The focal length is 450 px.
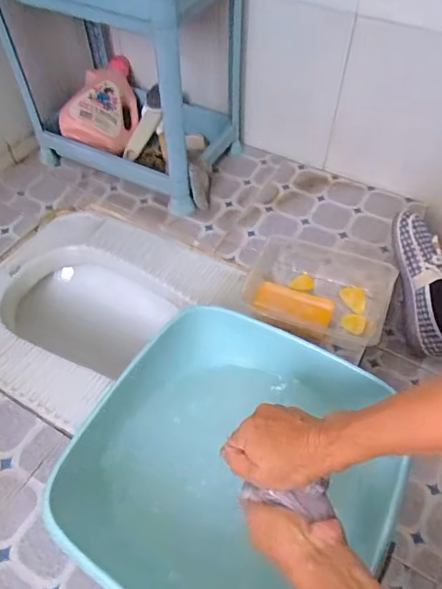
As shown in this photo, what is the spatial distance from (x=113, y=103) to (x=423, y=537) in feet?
3.14

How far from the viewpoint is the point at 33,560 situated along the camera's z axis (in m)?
0.52

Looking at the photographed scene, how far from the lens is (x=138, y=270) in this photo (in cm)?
82.1

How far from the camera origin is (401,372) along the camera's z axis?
78.1 centimetres

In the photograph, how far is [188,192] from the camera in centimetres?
85.1

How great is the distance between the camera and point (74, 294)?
0.84 metres

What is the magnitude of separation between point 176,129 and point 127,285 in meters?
0.29

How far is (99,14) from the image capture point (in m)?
0.65

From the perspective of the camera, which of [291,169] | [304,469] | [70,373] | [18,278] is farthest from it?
[291,169]

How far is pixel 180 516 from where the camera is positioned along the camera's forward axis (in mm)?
502

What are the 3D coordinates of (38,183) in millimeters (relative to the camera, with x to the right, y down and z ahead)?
(-401, -244, 995)

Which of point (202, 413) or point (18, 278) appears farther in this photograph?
point (18, 278)

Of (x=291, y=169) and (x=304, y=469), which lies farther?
(x=291, y=169)

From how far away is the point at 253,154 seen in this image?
3.250ft

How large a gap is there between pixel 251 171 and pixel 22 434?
66.5cm

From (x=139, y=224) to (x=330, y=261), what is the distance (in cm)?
36.4

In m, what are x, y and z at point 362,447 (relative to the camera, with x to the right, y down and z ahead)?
(0.122, 0.131, 0.386)

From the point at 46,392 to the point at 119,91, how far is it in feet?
2.17

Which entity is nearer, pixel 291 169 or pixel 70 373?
pixel 70 373

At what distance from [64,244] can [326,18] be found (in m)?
0.61

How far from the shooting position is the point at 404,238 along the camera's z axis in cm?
75.3

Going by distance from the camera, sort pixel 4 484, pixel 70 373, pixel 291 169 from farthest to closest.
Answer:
pixel 291 169, pixel 70 373, pixel 4 484

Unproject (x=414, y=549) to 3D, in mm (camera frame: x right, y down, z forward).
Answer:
(265, 349, 614)
